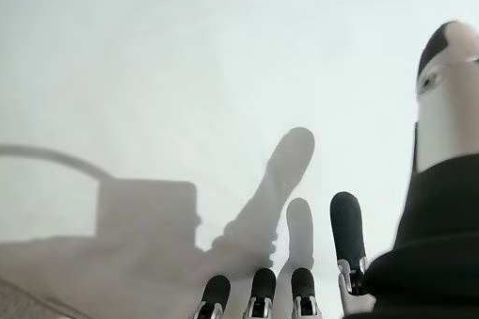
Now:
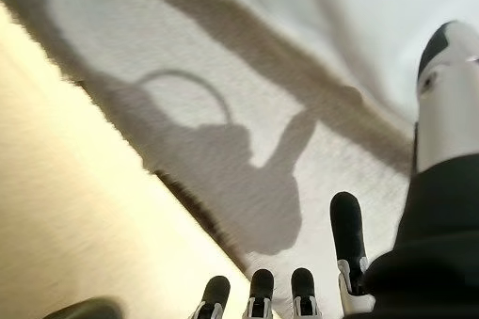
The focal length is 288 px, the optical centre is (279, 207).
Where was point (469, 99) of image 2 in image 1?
on the gripper
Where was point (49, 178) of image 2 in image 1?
out of view
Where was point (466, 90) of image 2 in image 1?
on the gripper
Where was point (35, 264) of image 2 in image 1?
out of view
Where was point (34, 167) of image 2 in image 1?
out of view
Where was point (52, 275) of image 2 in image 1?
out of view
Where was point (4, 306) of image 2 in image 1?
out of view
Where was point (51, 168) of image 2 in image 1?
out of view
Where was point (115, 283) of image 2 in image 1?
out of view
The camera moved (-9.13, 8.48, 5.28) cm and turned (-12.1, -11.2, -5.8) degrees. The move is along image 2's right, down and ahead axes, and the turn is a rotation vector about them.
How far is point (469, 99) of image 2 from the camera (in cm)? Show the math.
In image 1: it moves with the camera, so can't triangulate
Depth by eye ≈ 5.1 cm
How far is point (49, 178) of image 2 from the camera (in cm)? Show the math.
In image 1: out of view, so can't triangulate
Depth by eye ≈ 36.3 cm
